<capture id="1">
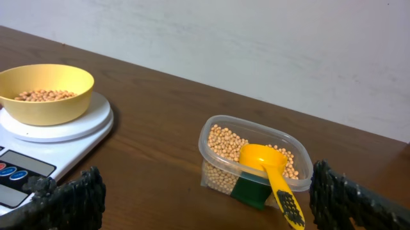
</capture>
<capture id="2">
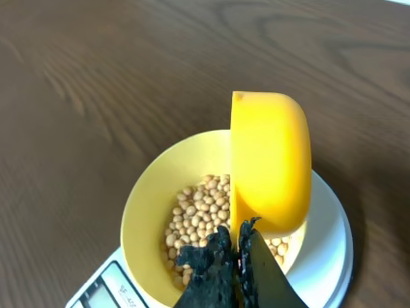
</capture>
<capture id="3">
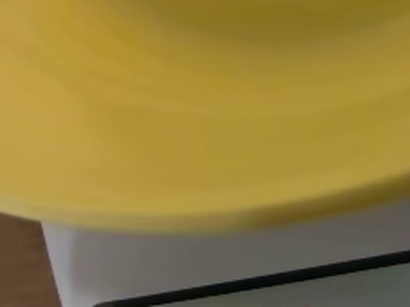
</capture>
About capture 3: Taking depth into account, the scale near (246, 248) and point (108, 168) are 58 mm apart.
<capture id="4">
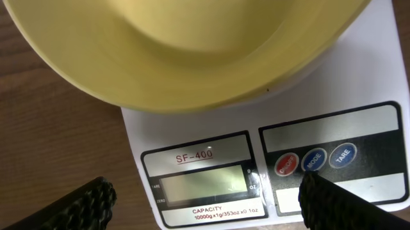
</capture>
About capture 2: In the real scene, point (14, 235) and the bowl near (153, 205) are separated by 202 mm, point to point.
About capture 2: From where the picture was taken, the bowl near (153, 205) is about 233 mm away.
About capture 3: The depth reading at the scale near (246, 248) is 103 mm.
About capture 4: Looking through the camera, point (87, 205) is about 78 mm away.
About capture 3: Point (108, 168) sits 49 mm from the camera.
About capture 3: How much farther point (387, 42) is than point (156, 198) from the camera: 24 mm.
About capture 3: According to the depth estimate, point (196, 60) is 76 mm from the camera.
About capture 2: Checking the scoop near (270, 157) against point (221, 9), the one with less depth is the scoop near (270, 157).
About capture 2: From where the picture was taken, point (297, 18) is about 398 mm away.
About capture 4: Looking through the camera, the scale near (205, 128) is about 119 mm away.
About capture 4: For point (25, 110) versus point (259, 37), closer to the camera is point (259, 37).
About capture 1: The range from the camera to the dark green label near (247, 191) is 279 mm.
